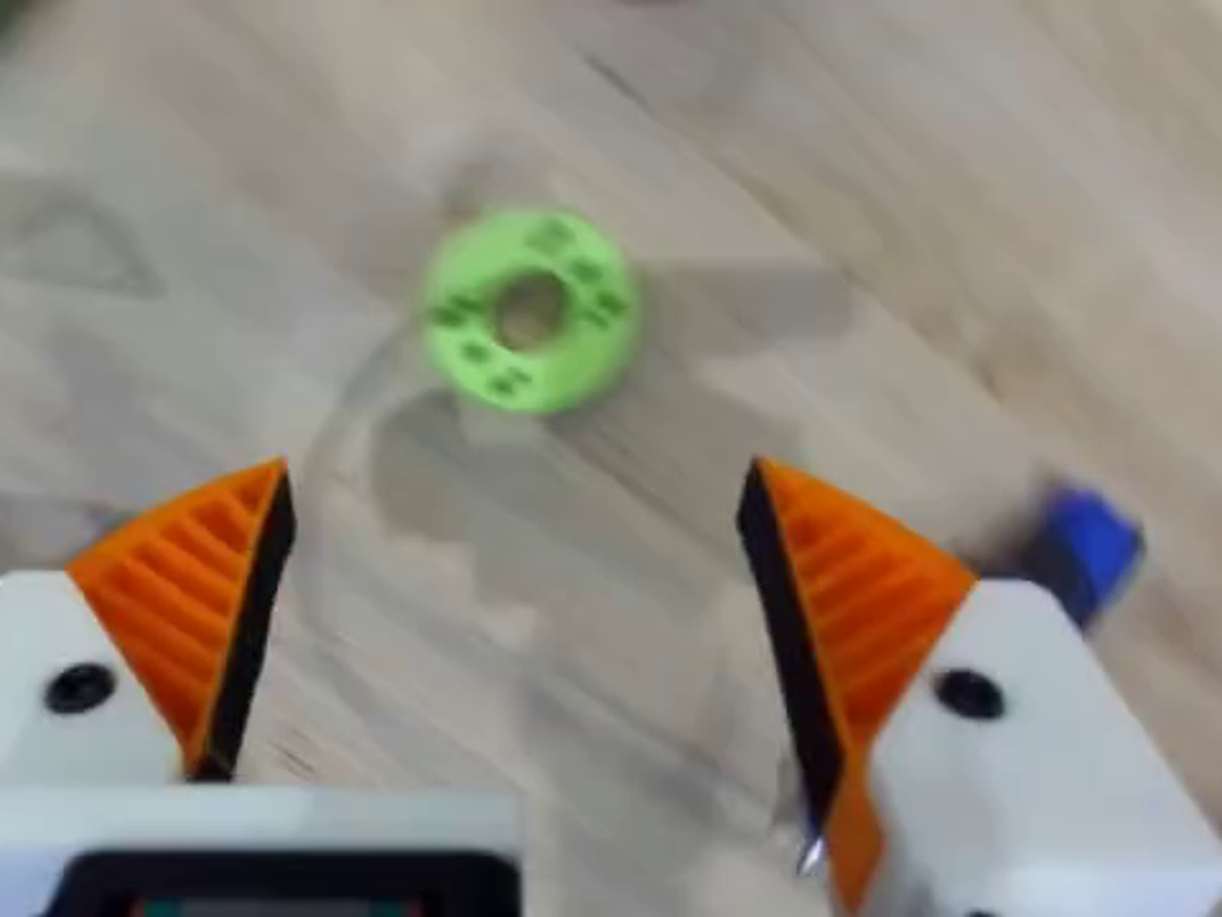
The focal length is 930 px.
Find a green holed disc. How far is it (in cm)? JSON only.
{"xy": [533, 304], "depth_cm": 41.4}
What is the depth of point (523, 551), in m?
0.434
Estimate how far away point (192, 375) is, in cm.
42.0
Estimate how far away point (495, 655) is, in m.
0.441
